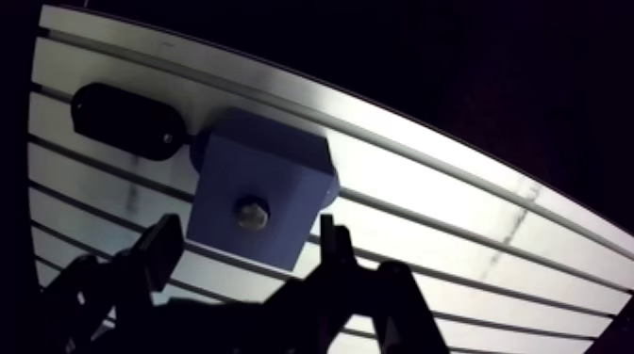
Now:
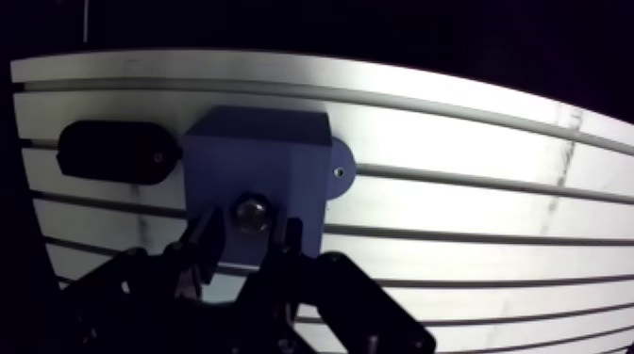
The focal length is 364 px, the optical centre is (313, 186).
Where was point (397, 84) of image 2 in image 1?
[392, 128]
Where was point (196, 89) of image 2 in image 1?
[217, 86]
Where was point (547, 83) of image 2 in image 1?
[517, 157]
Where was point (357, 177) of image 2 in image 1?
[337, 198]
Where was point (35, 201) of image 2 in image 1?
[30, 144]
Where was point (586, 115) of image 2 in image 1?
[543, 191]
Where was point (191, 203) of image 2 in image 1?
[201, 192]
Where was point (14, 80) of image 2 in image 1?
[41, 24]
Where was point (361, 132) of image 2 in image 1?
[350, 161]
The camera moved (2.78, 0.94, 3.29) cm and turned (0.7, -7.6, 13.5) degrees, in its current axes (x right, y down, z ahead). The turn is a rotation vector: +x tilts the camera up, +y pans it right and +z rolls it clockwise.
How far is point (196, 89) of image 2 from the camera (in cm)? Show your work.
Match in image 1: (217, 86)
Lens distortion: too large to triangulate
Estimated depth ≈ 23.2 cm
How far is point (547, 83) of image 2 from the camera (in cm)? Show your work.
Match in image 1: (517, 157)
Lens distortion: too large to triangulate
Estimated depth ≈ 22.1 cm
